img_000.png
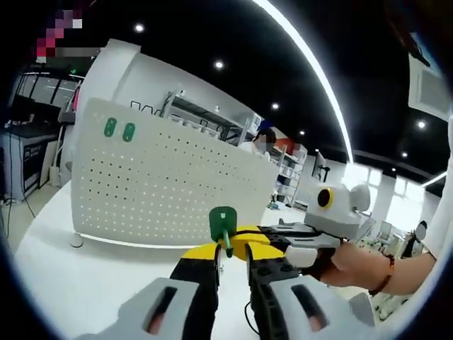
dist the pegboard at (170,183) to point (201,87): 2.97 m
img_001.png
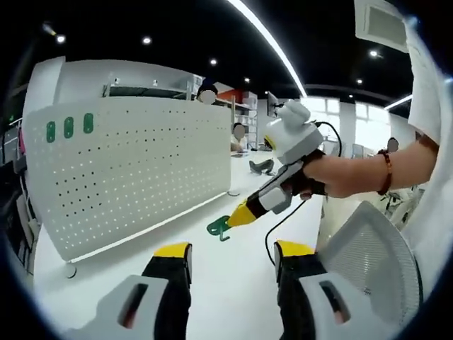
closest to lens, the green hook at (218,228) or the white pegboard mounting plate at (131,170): the green hook
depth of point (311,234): 0.37 m
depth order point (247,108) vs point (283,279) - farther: point (247,108)
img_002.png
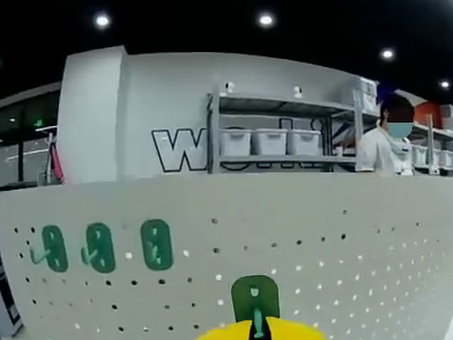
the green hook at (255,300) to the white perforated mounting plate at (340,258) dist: 0.15 m
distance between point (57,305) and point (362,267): 0.34 m
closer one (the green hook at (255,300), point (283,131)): the green hook at (255,300)
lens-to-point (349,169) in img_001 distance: 0.15 m
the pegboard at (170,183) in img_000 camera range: 0.38 m
